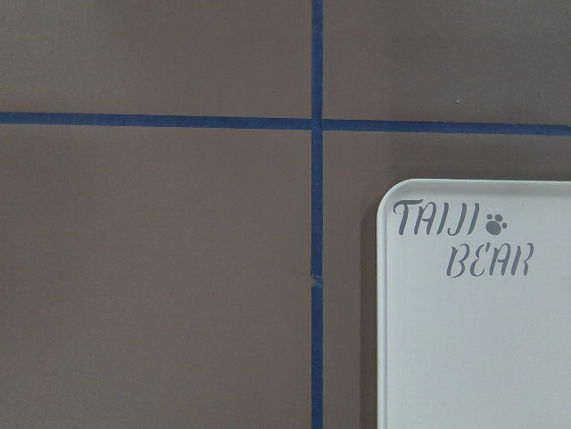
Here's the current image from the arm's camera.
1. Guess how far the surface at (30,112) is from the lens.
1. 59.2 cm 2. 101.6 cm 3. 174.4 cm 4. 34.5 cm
4
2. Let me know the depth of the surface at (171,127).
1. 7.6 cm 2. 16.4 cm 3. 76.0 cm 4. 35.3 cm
4
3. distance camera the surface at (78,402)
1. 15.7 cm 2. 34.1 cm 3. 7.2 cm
2
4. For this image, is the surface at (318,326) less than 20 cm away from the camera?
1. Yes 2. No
2
